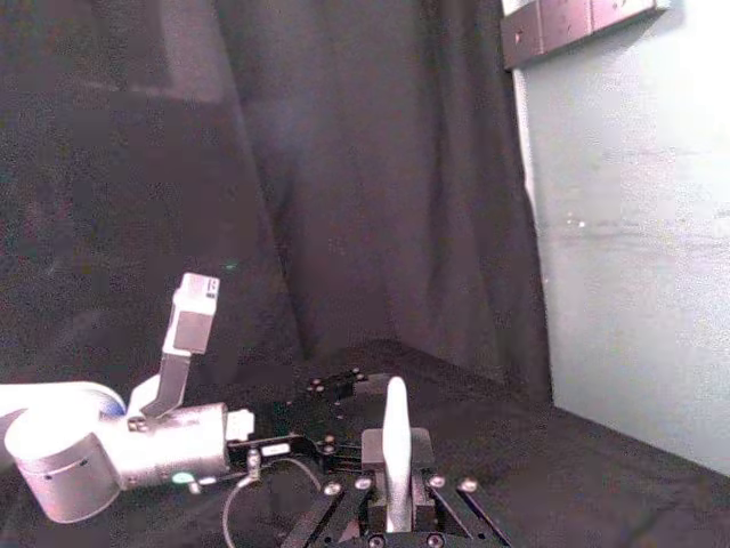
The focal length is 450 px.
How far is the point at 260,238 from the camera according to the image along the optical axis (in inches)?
31.39

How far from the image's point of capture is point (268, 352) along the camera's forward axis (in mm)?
838

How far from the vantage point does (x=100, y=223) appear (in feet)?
2.276

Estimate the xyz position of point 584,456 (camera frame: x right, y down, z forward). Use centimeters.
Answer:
(22.8, 18.7, 46.1)

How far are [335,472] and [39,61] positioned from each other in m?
0.694

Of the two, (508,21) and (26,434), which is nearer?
(26,434)

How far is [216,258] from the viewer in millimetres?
769

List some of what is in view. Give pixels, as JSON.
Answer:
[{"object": "handle", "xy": [394, 442]}]

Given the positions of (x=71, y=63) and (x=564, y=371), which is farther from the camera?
(x=564, y=371)

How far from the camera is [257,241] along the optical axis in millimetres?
796

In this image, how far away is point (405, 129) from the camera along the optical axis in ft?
2.757

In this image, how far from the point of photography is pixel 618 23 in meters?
0.640

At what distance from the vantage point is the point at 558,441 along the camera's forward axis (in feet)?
1.612

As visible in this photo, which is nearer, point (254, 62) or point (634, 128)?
point (634, 128)

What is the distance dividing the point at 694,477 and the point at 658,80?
1.767ft

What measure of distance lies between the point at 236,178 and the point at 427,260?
1.295ft

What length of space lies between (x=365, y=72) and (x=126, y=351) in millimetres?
633

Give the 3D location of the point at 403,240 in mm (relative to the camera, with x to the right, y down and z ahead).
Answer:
(77, -69, 888)
